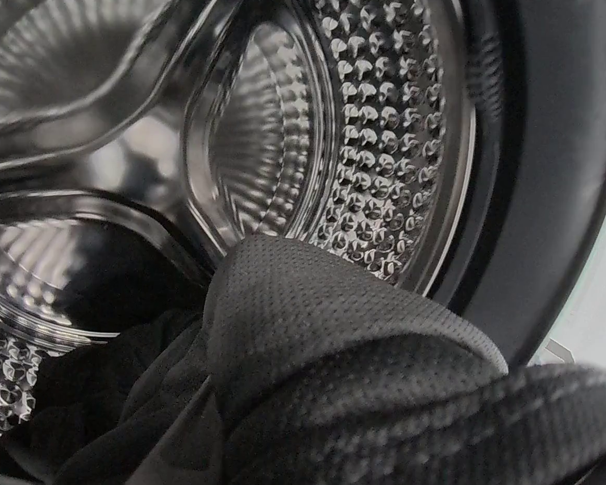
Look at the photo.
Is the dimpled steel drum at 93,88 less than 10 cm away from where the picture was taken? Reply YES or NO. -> NO
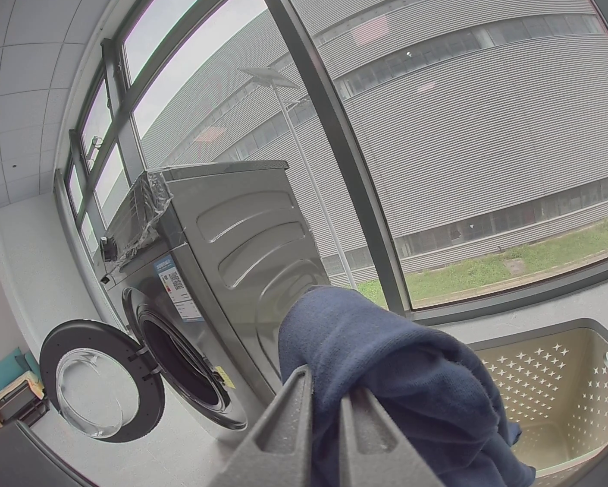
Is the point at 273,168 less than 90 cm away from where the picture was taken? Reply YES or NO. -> YES
